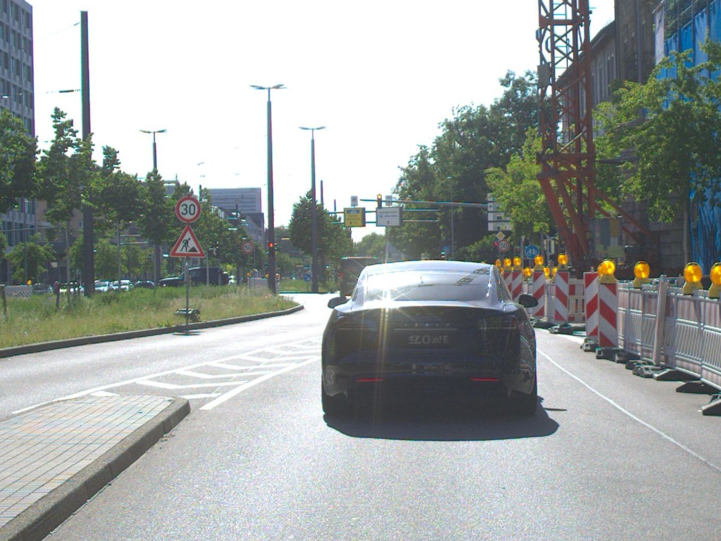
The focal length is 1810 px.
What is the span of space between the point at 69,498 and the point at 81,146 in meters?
43.7

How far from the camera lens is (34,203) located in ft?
143

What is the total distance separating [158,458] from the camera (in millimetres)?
13377

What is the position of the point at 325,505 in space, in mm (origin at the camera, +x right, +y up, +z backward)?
(-207, -1397, -10834)

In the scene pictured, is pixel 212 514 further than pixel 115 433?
No

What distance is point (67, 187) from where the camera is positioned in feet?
174

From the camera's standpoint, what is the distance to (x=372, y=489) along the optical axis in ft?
37.6

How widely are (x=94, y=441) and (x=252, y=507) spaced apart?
2.91 metres

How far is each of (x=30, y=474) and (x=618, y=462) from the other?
4144 mm

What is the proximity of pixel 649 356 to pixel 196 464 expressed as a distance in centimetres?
1356

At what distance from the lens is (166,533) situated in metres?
9.87

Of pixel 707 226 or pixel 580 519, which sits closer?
pixel 580 519

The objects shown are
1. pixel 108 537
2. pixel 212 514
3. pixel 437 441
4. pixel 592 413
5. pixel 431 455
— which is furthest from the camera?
pixel 592 413

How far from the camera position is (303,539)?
9.65 metres

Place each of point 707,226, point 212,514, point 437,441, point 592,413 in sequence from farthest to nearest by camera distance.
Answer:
1. point 707,226
2. point 592,413
3. point 437,441
4. point 212,514

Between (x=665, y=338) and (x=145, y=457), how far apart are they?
38.8 ft

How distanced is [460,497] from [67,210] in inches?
1683

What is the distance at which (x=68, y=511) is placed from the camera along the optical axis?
9.94 metres

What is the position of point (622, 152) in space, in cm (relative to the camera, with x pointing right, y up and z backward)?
(780, 348, -5374)

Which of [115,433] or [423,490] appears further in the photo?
[115,433]

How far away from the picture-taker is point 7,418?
16568 millimetres

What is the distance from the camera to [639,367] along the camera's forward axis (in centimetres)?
2379

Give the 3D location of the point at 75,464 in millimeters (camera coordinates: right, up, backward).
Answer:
(-1886, -1271, -12022)
